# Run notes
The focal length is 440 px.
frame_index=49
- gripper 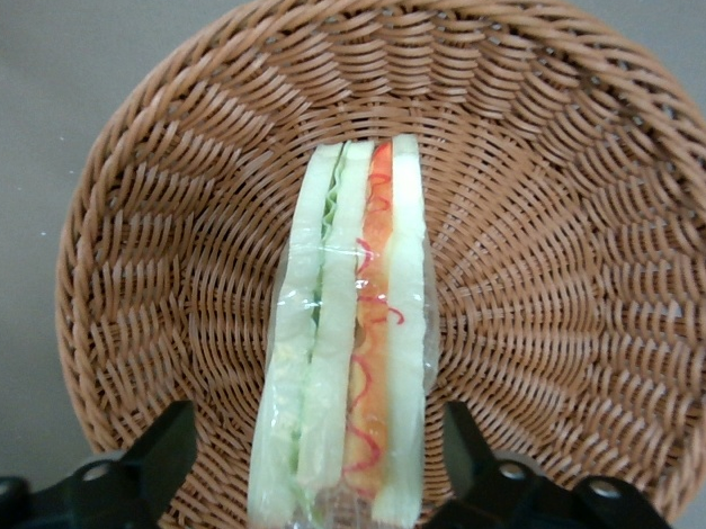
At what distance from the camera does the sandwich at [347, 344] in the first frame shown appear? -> 13.5 cm.
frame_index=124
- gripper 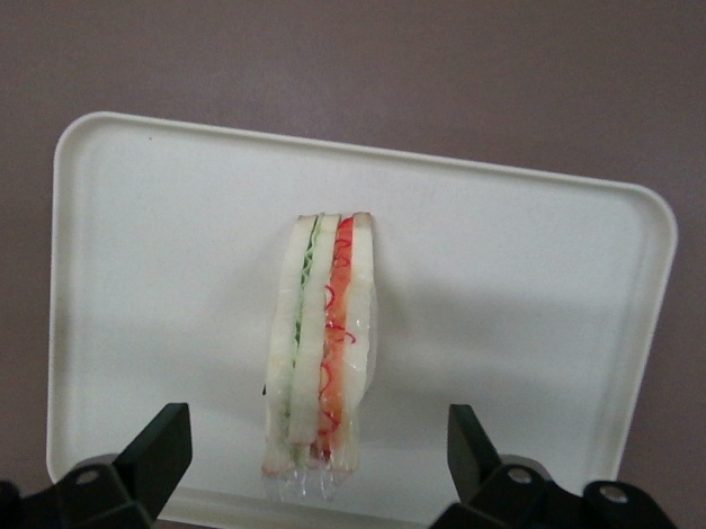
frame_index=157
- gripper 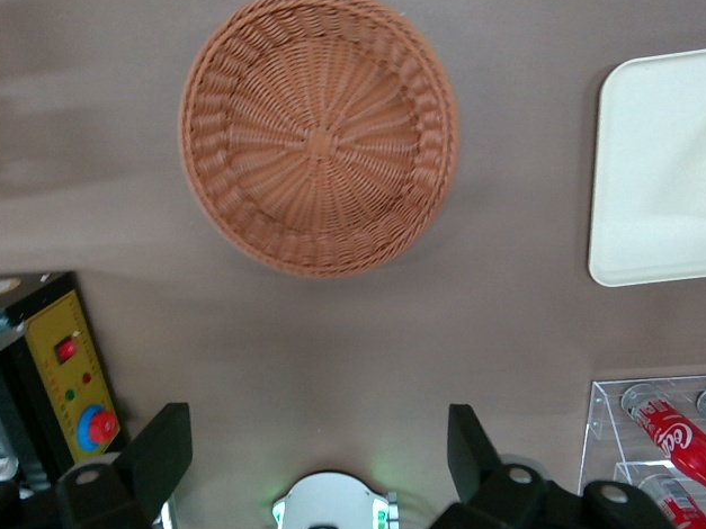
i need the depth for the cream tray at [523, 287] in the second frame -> 27.6 cm.
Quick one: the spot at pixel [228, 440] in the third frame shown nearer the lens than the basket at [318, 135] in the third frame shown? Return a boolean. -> False
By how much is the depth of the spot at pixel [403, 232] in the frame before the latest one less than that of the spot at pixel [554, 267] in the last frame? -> 28.2 cm.
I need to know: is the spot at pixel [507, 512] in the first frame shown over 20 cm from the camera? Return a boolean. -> False
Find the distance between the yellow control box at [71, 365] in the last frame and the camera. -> 55.2 cm.
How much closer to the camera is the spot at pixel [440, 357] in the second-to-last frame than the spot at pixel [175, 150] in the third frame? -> 23.4 cm.
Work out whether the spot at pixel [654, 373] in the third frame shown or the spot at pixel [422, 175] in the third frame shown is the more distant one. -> The spot at pixel [654, 373] in the third frame shown.
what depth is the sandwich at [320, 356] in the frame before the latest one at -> 20.4 cm.
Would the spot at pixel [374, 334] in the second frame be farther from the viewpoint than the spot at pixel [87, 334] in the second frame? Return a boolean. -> False
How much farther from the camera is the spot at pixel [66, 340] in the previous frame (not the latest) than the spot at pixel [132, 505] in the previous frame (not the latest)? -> 20.6 cm.
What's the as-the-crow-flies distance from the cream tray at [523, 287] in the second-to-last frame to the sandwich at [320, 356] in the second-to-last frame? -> 14.5 cm.
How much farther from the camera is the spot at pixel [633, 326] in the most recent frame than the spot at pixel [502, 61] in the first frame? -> 40.9 cm.
